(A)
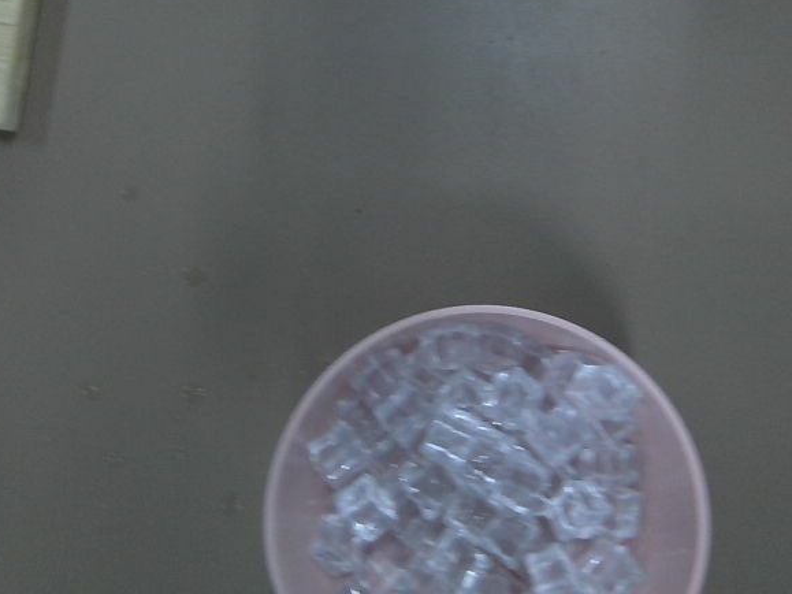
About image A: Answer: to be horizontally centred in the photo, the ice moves left.
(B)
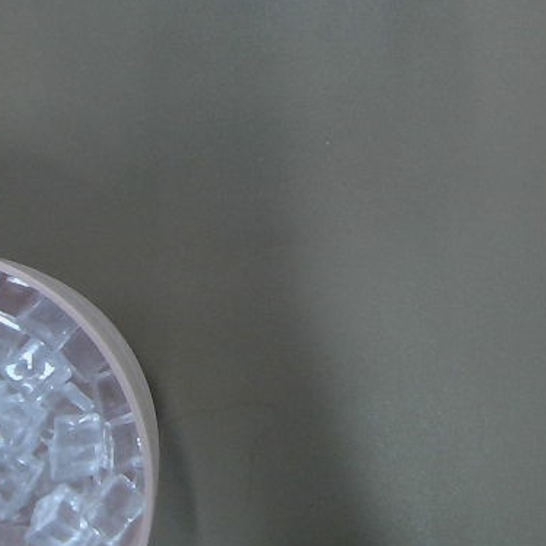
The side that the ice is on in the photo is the left.
